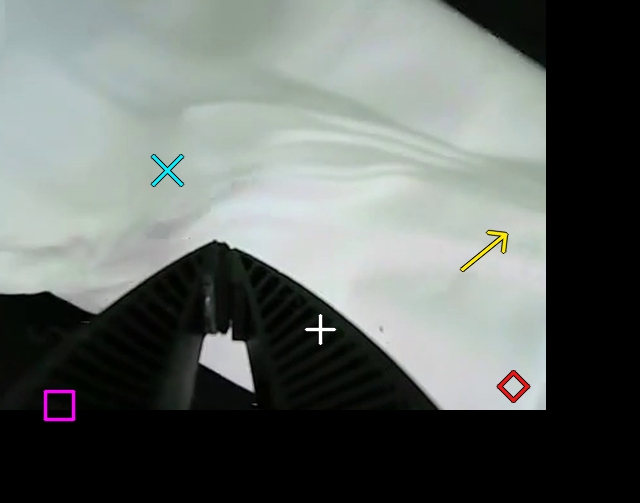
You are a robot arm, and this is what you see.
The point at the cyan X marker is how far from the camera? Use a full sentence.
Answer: The distance between the lens and the point at the cyan X marker is 16.0 cm.
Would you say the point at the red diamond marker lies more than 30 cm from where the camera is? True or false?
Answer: False
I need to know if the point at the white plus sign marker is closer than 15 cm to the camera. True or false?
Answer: True
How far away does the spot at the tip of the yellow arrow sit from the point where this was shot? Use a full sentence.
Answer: From where the picture was taken, the spot at the tip of the yellow arrow is about 17.7 cm away.
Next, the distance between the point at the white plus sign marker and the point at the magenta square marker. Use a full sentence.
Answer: As the crow flies, the point at the white plus sign marker to the point at the magenta square marker is 4.4 cm.
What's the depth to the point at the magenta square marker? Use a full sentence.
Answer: The camera depth at the point at the magenta square marker is 8.6 cm.
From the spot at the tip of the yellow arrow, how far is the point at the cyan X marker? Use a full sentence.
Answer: A string stretched from the spot at the tip of the yellow arrow to the point at the cyan X marker would measure 10.3 cm.
